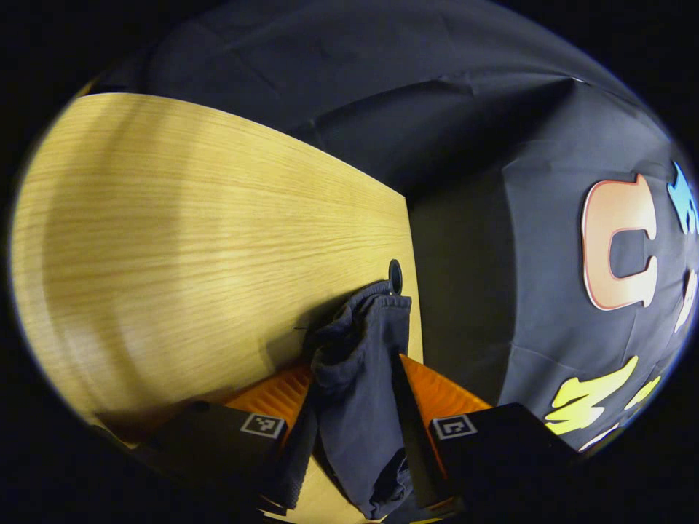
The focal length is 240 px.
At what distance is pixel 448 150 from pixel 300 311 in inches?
15.63

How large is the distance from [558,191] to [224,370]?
479 millimetres

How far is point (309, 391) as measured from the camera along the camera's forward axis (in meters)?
0.094

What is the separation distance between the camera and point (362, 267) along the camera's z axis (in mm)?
227

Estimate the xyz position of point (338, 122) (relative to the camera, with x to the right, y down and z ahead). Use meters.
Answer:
(-0.028, -0.309, 0.380)

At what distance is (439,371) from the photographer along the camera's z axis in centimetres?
42.4

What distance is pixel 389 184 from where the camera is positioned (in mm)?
437

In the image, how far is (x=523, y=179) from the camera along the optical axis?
0.281m

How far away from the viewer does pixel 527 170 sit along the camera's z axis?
0.274 metres

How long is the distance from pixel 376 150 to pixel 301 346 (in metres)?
0.421

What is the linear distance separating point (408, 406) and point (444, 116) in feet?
1.551

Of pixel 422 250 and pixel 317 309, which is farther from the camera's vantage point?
pixel 422 250

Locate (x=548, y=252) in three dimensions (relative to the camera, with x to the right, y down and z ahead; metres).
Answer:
(0.330, -0.020, 0.283)

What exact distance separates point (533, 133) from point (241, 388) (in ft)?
1.698

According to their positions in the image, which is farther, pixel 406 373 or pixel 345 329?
pixel 345 329

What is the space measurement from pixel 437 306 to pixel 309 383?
37.0 centimetres

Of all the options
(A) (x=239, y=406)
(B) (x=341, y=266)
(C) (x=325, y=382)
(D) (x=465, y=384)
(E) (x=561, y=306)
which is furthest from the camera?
(D) (x=465, y=384)

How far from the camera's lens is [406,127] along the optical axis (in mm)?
363

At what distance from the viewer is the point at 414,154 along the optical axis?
1.262 ft

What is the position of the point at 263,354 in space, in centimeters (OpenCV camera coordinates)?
(-4.6, 5.4, 10.7)

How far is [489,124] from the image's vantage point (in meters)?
0.292

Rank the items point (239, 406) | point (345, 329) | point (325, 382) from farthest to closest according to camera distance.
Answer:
point (345, 329)
point (325, 382)
point (239, 406)
